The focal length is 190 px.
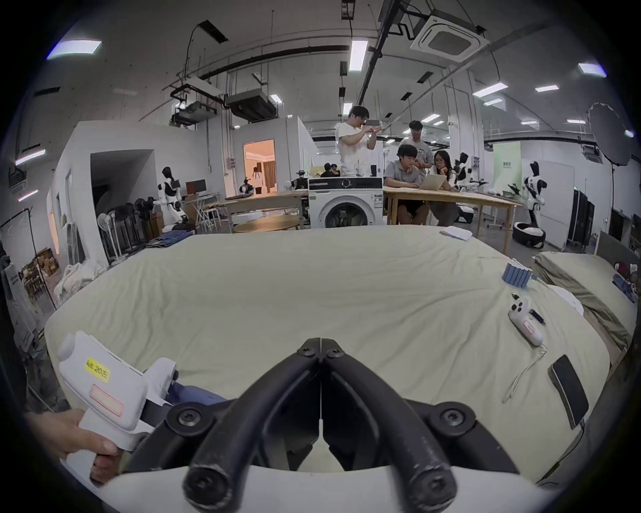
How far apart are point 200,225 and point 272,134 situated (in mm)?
3721

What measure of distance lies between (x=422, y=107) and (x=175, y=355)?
9.170m

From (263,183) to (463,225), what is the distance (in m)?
6.070

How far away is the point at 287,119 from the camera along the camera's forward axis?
5.087 meters

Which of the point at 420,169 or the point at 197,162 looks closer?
the point at 420,169

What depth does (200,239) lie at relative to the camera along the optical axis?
98.5cm

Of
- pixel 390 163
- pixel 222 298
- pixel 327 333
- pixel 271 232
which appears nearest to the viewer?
pixel 327 333

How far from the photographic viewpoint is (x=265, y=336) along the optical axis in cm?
31.8

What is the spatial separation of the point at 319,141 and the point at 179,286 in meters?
8.738

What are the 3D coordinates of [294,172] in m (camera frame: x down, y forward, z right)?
(-2.760, 5.807, -0.839)

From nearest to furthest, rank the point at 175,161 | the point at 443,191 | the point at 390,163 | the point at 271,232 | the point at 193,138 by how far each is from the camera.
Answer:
the point at 271,232 → the point at 443,191 → the point at 390,163 → the point at 175,161 → the point at 193,138

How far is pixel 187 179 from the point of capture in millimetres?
4343

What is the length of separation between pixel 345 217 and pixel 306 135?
21.590 ft

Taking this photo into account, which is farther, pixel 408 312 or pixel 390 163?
pixel 390 163

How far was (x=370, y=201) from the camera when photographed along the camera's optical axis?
140.3cm

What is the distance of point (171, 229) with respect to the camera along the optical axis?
9.580ft

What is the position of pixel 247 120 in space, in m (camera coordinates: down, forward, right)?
(-4.691, 5.133, -2.513)

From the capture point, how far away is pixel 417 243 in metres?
0.723

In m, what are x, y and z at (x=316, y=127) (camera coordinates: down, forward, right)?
(-5.810, 7.250, -0.189)

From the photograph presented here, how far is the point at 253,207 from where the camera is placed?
158.8 centimetres

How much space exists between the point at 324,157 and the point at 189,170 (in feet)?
18.575

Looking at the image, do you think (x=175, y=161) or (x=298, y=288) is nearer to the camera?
(x=298, y=288)

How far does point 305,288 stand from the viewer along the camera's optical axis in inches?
18.13
